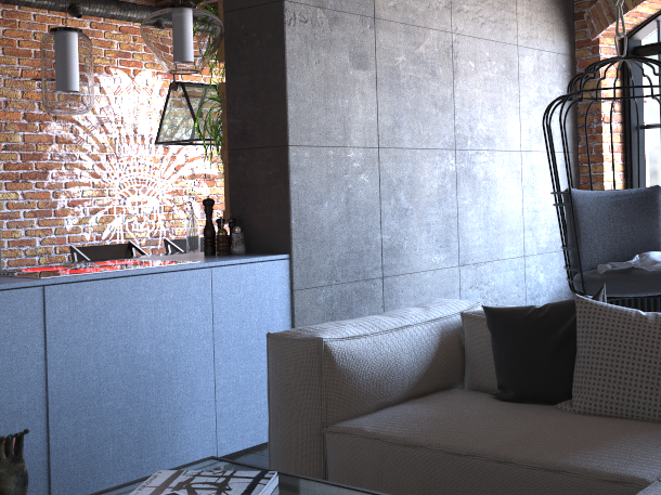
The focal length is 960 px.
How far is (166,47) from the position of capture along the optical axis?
4080 mm

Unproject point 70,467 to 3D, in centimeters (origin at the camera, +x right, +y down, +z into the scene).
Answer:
(-94, 80, 360)

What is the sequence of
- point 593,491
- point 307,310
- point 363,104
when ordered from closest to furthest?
point 593,491 → point 307,310 → point 363,104

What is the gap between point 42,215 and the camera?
690cm

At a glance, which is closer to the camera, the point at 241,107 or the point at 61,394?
the point at 61,394

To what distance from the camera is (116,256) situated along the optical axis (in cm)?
672

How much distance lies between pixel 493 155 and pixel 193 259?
7.39ft

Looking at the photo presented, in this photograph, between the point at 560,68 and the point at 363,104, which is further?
the point at 560,68

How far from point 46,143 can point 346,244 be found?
3.11m

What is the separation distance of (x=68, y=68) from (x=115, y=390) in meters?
1.24

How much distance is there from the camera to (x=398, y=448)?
2.98 meters

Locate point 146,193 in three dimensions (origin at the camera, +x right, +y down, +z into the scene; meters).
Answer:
(-1.44, -0.43, 7.59)

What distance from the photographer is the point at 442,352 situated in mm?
3566

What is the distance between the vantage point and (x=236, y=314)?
4.21 metres

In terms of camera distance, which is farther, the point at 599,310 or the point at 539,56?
the point at 539,56

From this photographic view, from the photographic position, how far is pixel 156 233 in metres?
7.67

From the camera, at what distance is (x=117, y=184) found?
7.39m

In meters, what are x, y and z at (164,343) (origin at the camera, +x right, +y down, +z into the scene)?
(-0.66, 0.38, 3.91)

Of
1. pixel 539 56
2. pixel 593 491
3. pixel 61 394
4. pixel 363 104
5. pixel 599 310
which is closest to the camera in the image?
pixel 593 491

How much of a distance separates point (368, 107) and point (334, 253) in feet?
2.58

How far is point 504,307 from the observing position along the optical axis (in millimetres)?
3420

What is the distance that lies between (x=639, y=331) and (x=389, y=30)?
2520mm

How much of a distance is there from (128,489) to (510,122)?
410 centimetres
